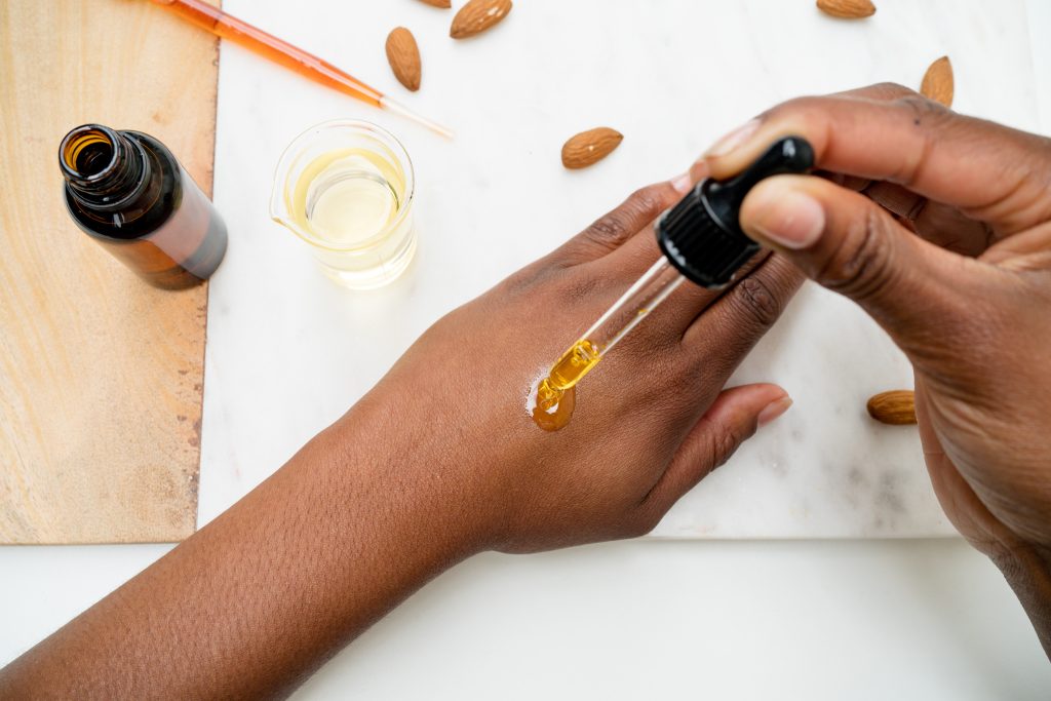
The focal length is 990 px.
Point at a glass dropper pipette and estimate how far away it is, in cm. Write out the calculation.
Pixel: (685, 257)
Endpoints: (537, 403), (802, 139)
Apparent size = √((802 − 537)² + (403 − 139)²) = 374 px
True size ≈ 9.0 cm
Distance from the camera = focal length × true size / apparent size = 990 × 9.0 / 374 = 23.8 cm
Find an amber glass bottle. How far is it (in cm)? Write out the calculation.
Pixel: (141, 206)
Endpoints: (68, 134), (210, 273)
Apparent size = √((210 − 68)² + (273 − 134)²) = 199 px
True size ≈ 6.3 cm
Distance from the camera = focal length × true size / apparent size = 990 × 6.3 / 199 = 31.3 cm
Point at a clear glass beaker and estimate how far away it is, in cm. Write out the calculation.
Pixel: (348, 200)
Endpoints: (316, 126), (384, 283)
Apparent size = √((384 − 316)² + (283 − 126)²) = 171 px
True size ≈ 6.1 cm
Distance from the camera = focal length × true size / apparent size = 990 × 6.1 / 171 = 35.3 cm
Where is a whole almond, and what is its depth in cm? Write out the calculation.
Pixel: (403, 56)
Endpoints: (396, 28), (413, 90)
Apparent size = √((413 − 396)² + (90 − 28)²) = 64 px
True size ≈ 2.4 cm
Distance from the camera = focal length × true size / apparent size = 990 × 2.4 / 64 = 37.1 cm
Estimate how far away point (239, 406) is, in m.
0.351
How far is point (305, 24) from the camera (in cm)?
37.1
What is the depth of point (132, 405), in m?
0.349
